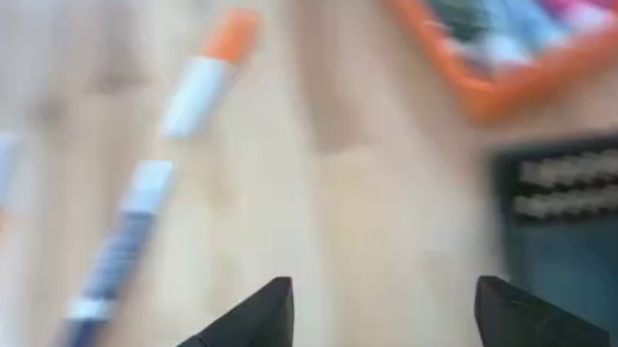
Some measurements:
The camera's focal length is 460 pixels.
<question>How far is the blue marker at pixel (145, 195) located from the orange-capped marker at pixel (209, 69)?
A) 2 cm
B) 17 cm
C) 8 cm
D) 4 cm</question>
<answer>C)</answer>
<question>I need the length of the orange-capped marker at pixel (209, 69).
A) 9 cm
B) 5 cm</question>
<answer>A)</answer>
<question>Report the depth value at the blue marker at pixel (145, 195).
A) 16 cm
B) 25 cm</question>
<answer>B)</answer>
